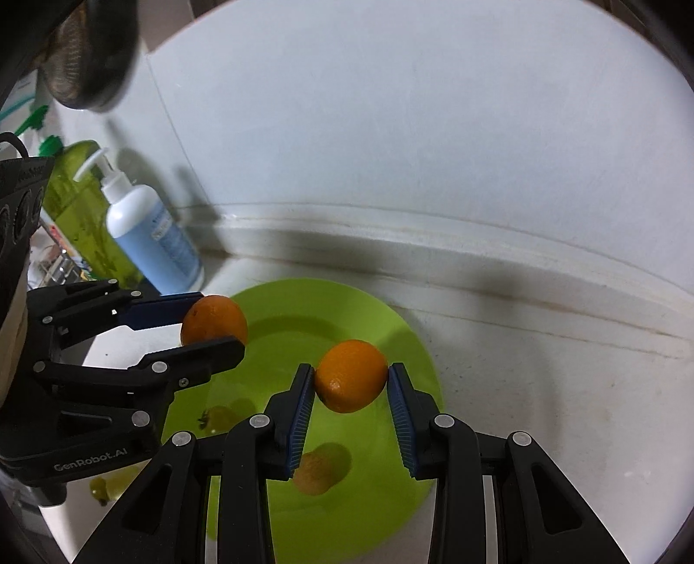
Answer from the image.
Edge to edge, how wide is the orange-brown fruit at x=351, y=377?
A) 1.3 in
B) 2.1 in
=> A
